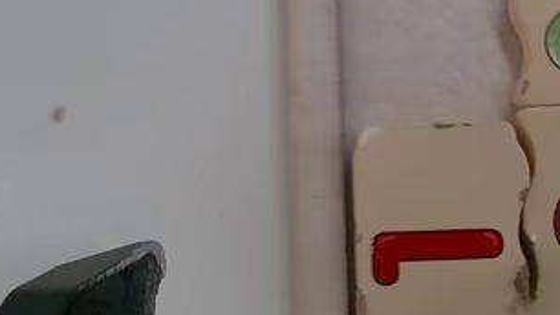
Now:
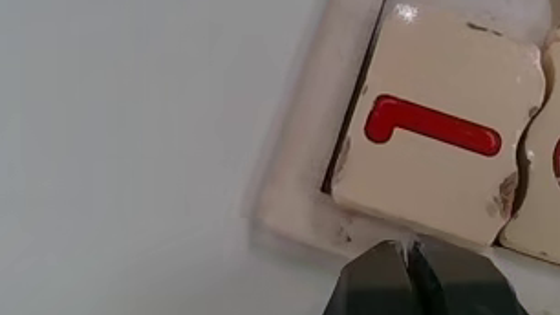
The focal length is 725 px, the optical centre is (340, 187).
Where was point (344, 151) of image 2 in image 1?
[360, 301]
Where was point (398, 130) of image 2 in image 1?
[403, 265]
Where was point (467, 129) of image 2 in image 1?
[467, 237]
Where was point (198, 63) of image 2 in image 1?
[188, 243]
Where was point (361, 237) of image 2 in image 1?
out of view
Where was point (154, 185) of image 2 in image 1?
out of view
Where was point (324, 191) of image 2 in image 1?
out of view
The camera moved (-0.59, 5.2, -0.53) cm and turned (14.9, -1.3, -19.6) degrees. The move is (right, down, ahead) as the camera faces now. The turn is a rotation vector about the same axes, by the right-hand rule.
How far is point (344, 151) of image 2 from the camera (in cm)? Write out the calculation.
Same point in image 1: (360, 301)
Lens distortion: small
With the camera's turn undone = (360, 301) rotated by (-14.9, 1.3, 19.6) degrees = (302, 507)
Parallax in y = 507 - 151 = 356 px
Pixels from centre = 507 - 187 = 320 px
Depth = (focal length × move down - pixels from centre × move ahead) / parallax = (725 × 5.2 - 320 × (-0.53)) / 356 = (3770 - (-169.6)) / 356 = 3939.6 / 356 = 11.1 cm
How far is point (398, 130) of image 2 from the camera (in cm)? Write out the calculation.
Same point in image 1: (403, 265)
Lens distortion: small
With the camera's turn undone = (403, 265) rotated by (-14.9, 1.3, 19.6) degrees = (359, 484)
Parallax in y = 484 - 130 = 354 px
Pixels from centre = 484 - 187 = 297 px
Depth = (focal length × move down - pixels from centre × move ahead) / parallax = (725 × 5.2 - 297 × (-0.53)) / 354 = (3770 - (-157.41)) / 354 = 3927.41 / 354 = 11.1 cm
